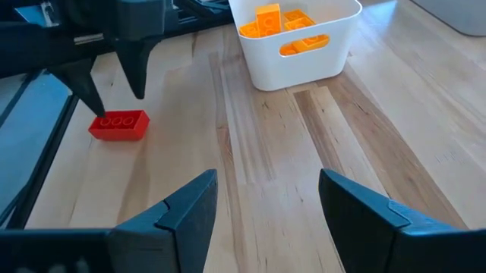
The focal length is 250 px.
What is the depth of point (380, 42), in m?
0.35
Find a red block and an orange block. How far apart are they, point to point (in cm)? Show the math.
Red block: pixel (122, 127), depth ≈ 30.2 cm
Orange block: pixel (269, 23), depth ≈ 33.1 cm
Difference in the image plane ≈ 23.2 cm
Depth difference = 33.1 - 30.2 = 2.9 cm
Total distance = √(difference in the image plane² + depth difference²) = √(23.2² + 2.9²) = 23.4 cm
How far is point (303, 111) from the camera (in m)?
0.29
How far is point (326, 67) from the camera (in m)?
0.30
